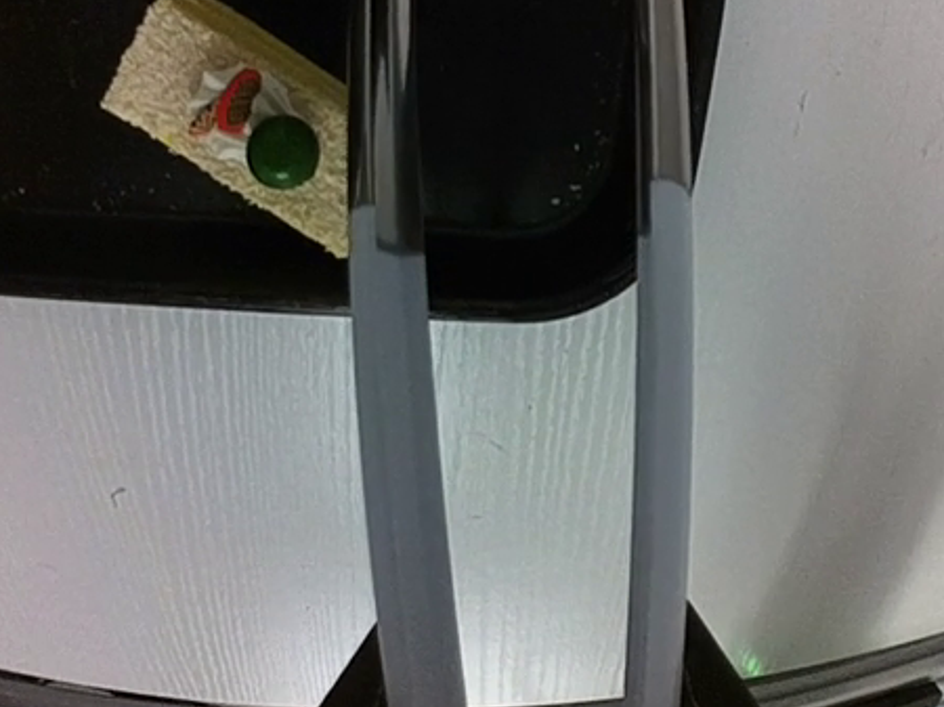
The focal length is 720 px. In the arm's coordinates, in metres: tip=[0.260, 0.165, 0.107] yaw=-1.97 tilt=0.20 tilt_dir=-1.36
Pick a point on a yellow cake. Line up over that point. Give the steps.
Yellow cake: pixel (244, 122)
Where the gripper would land: (471, 318)
Offset right in the picture ≈ -0.045 m
Offset up in the picture ≈ 0.063 m
Picture right, in the arm's axes = (cos(yaw), sin(yaw)) = (cos(-1.97), sin(-1.97)) = (-0.389, -0.921)
Picture up, in the arm's axes = (-sin(yaw), cos(yaw)) = (0.921, -0.389)
Move = offset right × picture right + offset up × picture up = -0.045 × (-0.389, -0.921) + 0.063 × (0.921, -0.389) = (0.076, 0.017) m
New position = tip + move = (0.260, 0.165) + (0.076, 0.017) = (0.336, 0.182) m
Distance to move = √(0.076² + 0.017²) = 0.078 m
Lined up to begin with (within 0.02 m)? 0.078 ≥ 0.02, so no
